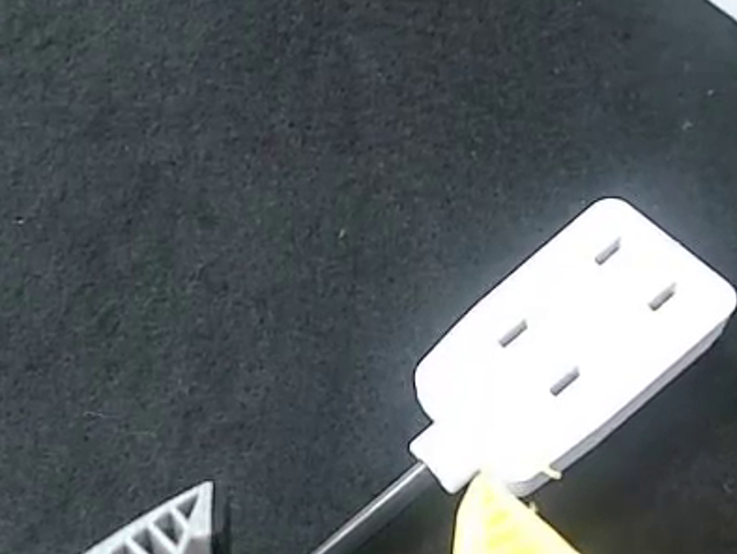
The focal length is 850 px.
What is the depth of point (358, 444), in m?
0.165
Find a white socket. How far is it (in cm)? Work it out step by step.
Location: (577, 339)
Edges: (429, 465), (684, 247)
Size in the image = √((684 - 429)² + (465 - 247)²) = 335 px
True size ≈ 5.6 cm
Depth = focal length × true size / size in the image = 850 × 5.6 / 335 = 14.2 cm
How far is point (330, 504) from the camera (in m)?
0.163
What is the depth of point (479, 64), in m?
0.186
